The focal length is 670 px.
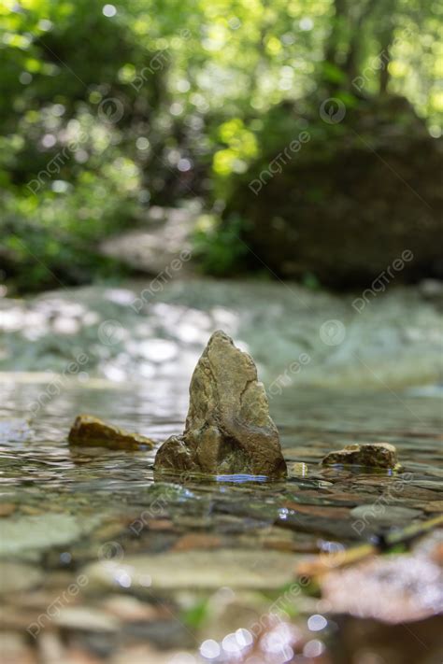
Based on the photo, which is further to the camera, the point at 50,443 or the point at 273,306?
the point at 273,306

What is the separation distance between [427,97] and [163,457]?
18371 mm

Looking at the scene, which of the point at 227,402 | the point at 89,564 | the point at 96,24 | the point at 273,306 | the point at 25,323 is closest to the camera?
the point at 89,564

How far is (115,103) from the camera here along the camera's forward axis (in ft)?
52.2

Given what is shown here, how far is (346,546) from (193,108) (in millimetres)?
15577

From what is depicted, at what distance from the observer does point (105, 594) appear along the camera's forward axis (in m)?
1.21

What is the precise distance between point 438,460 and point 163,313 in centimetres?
690

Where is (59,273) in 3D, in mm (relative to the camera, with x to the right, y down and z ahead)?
(-2778, -1009, 11562)

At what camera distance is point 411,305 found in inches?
432

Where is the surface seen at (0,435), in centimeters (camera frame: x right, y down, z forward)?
(-101, 47, 309)

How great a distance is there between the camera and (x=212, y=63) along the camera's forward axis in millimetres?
16516

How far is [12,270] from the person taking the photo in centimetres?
1145

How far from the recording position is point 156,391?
6008 millimetres

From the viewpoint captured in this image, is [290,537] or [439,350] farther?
[439,350]

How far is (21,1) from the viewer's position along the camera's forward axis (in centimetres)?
717

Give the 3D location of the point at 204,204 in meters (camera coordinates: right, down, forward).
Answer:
(-0.37, -2.75, 14.59)

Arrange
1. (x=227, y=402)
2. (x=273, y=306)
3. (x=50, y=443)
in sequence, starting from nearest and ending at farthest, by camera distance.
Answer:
(x=227, y=402) → (x=50, y=443) → (x=273, y=306)

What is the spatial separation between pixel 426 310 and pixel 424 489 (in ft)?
29.3

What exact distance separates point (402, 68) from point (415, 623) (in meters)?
19.4

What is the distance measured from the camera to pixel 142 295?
1041 cm

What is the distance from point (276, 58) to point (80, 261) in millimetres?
5175

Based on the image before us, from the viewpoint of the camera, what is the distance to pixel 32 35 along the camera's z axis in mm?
9414
